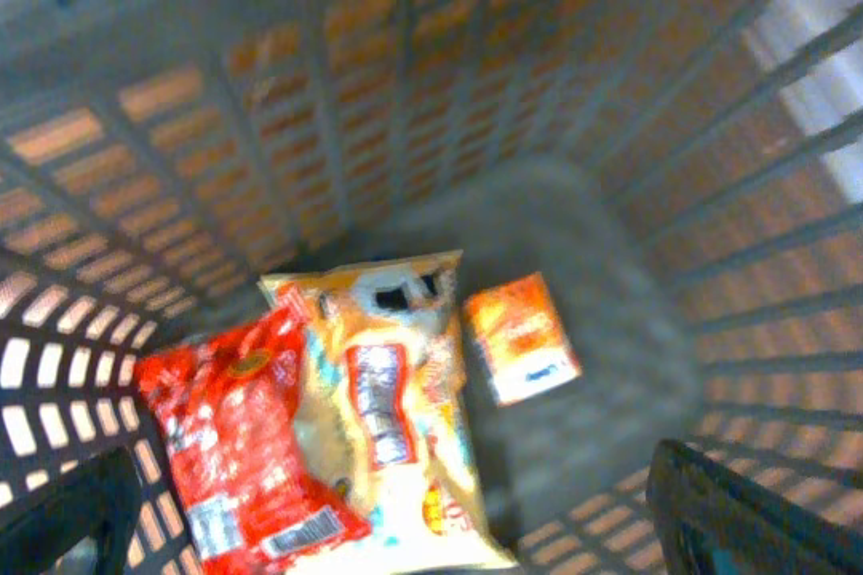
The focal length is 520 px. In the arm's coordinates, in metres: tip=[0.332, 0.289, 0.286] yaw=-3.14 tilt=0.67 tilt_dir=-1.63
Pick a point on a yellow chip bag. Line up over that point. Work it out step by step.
Yellow chip bag: pixel (384, 377)
Where the gripper would land: (377, 422)
Gap right in the picture ~ 0.004 m
Gap up in the picture ~ 0.026 m
Picture right, in the arm's axes = (cos(yaw), sin(yaw)) = (cos(-3.14), sin(-3.14)) = (-1.000, -0.002)
Picture up, in the arm's axes = (-sin(yaw), cos(yaw)) = (0.002, -1.000)
Move = gap right * picture right + gap up * picture up = 0.004 * (-1.000, -0.002) + 0.026 * (0.002, -1.000) = (-0.004, -0.026) m
New position = tip + move = (0.332, 0.289) + (-0.004, -0.026) = (0.328, 0.263) m
Length of the move = sqrt((-0.004)**2 + (-0.026)**2) = 0.026 m
Lined up before the move (within 0.02 m)? 0.026 >= 0.02, so no
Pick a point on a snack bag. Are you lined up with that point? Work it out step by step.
Snack bag: pixel (512, 312)
Where the gripper would land: (377, 422)
Gap right in the picture ~ 0.087 m
Gap up in the picture ~ 0.070 m
Picture right, in the arm's axes = (cos(yaw), sin(yaw)) = (cos(-3.14), sin(-3.14)) = (-1.000, -0.002)
Picture up, in the arm's axes = (-sin(yaw), cos(yaw)) = (0.002, -1.000)
Move = gap right * picture right + gap up * picture up = 0.087 * (-1.000, -0.002) + 0.070 * (0.002, -1.000) = (-0.087, -0.070) m
New position = tip + move = (0.332, 0.289) + (-0.087, -0.070) = (0.245, 0.219) m
Length of the move = sqrt((-0.087)**2 + (-0.070)**2) = 0.112 m
Lined up (within 0.02 m)? 0.112 >= 0.02, so no
